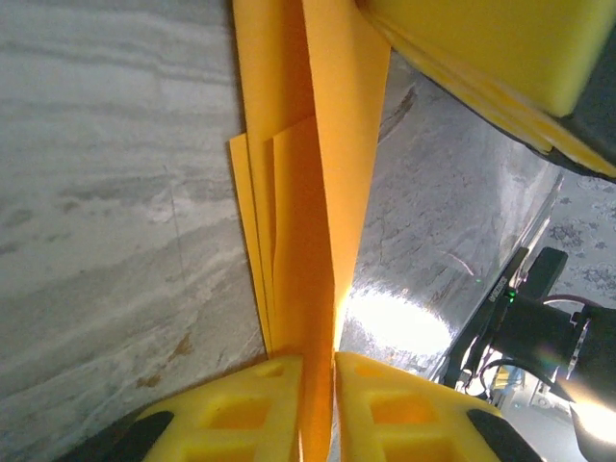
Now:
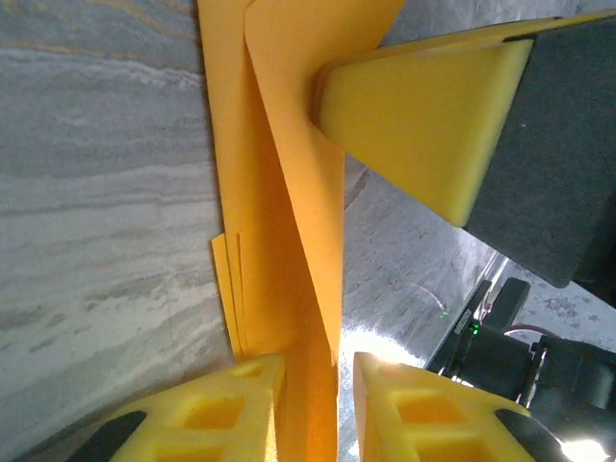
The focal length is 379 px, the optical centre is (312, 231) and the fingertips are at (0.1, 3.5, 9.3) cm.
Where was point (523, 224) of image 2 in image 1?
out of view
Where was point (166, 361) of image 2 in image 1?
[176, 294]
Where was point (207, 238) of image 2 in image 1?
[223, 137]
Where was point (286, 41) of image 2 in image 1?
out of view
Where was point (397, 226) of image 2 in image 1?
[441, 168]
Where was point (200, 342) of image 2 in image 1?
[218, 275]
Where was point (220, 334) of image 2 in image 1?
[242, 268]
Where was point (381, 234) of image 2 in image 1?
[424, 174]
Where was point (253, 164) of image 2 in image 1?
[281, 41]
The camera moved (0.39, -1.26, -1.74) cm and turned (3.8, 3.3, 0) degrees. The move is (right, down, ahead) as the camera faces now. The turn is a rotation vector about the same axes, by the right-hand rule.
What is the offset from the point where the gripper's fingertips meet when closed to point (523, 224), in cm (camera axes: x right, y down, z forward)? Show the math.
Same point in image 1: out of view, so can't triangulate
Depth by eye ≈ 7.6 cm
Right of the camera = (x - centre x) * depth / focal length = (523 - 312) * 7.6 / 379 = 4.2 cm
Down from the camera = (y - centre y) * depth / focal length = (224 - 231) * 7.6 / 379 = -0.1 cm
Offset = (right, down, depth) - fingertips = (4.2, -0.1, 7.6) - (0.1, 3.5, 9.3) = (4.1, -3.6, -1.7) cm
Would the fingertips close on that exact spot? no
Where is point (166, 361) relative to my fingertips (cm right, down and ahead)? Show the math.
Same point in image 1: (176, 294)
Lens distortion: small
With the camera's turn undone = (176, 294) rotated by (-3.8, -3.3, 0) degrees = (149, 322)
Shift in y = 322 - 361 = -39 px
Pixels from centre = 322 - 231 = 91 px
Depth = (focal length * move down - pixels from centre * move ahead) / shift = (379 * (-1.26) - 91 * (-1.74)) / (-39) = (-477.54 - (-158.34)) / (-39) = -319.2 / (-39) = 8.2 cm
Right of the camera = (x - centre x) * depth / focal length = (166 - 312) * 8.2 / 379 = -3.2 cm
Down from the camera = (y - centre y) * depth / focal length = (361 - 231) * 8.2 / 379 = 2.8 cm
Offset = (right, down, depth) - fingertips = (-3.2, 2.8, 8.2) - (0.1, 3.5, 9.3) = (-3.3, -0.7, -1.1) cm
Would the fingertips close on that exact spot? maybe
